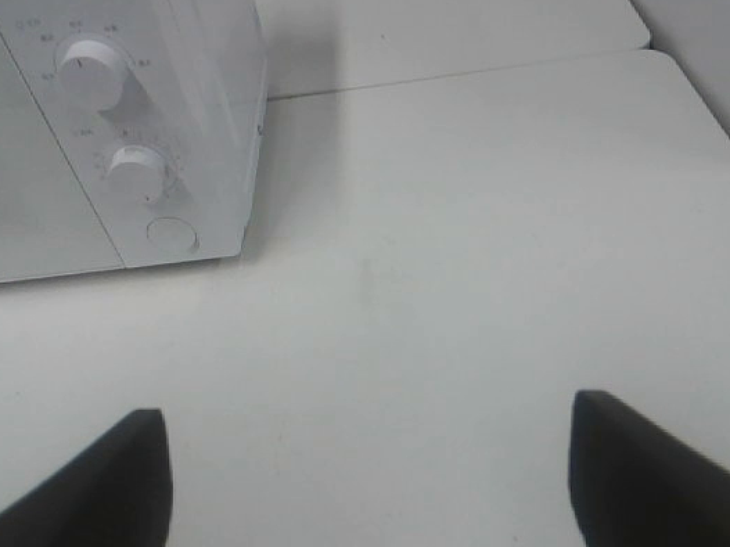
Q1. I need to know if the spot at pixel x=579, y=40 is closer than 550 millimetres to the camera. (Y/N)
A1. N

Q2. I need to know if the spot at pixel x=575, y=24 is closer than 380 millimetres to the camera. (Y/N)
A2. N

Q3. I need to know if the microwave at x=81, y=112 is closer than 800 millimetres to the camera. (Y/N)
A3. Y

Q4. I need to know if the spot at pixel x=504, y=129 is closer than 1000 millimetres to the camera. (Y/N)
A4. Y

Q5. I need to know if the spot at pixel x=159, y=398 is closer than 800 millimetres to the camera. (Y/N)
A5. Y

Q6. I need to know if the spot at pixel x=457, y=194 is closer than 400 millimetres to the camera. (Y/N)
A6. N

